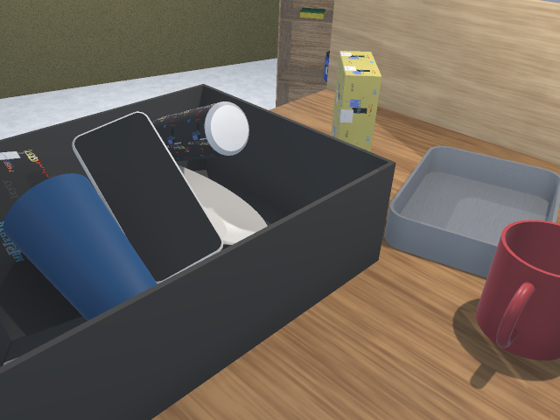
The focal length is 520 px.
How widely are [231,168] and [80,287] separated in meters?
0.38

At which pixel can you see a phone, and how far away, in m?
(147, 195), 0.432 m

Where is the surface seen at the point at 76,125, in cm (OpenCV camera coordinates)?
(-22.7, -9.4, 56.8)

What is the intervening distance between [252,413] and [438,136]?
0.60m

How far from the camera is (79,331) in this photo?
0.30 m

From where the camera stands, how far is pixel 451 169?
0.74m

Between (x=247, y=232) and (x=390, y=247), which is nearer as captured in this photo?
(x=247, y=232)

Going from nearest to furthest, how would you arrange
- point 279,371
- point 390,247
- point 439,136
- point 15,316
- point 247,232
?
point 15,316
point 279,371
point 247,232
point 390,247
point 439,136

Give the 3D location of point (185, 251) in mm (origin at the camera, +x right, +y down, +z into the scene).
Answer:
(-78, 34, 425)

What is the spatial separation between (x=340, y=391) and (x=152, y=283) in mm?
180

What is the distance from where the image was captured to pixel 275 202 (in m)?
0.66

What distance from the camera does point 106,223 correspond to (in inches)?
14.46

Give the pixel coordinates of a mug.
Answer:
(545, 291)

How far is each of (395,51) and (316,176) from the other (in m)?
0.44

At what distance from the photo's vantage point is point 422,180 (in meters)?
0.72

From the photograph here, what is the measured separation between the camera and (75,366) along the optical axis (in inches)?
12.36

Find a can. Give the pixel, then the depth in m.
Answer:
(205, 131), 0.493 m

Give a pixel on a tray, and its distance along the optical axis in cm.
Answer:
(467,206), 66.9 cm

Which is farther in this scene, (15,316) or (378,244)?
(378,244)

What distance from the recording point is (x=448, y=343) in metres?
0.47

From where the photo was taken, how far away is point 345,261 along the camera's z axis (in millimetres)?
516
